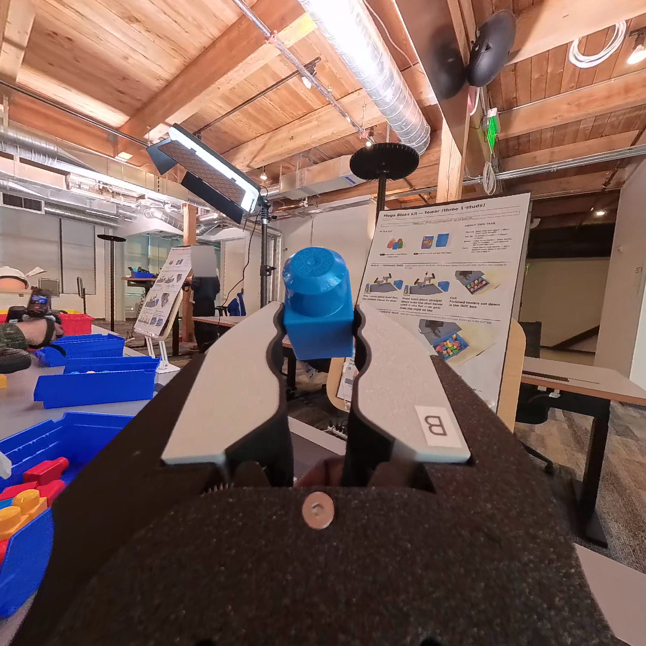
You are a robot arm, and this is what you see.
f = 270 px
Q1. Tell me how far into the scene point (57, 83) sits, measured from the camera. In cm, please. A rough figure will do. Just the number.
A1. 322

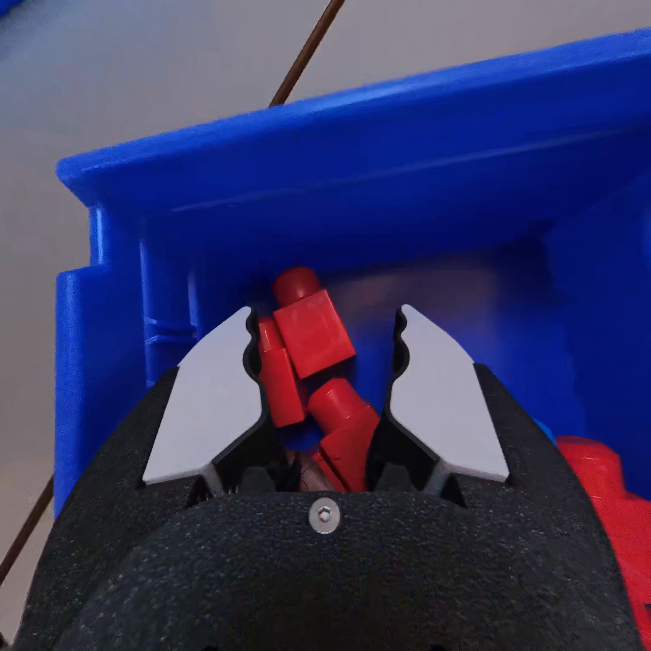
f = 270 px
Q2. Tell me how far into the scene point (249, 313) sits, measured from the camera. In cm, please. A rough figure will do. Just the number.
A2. 12

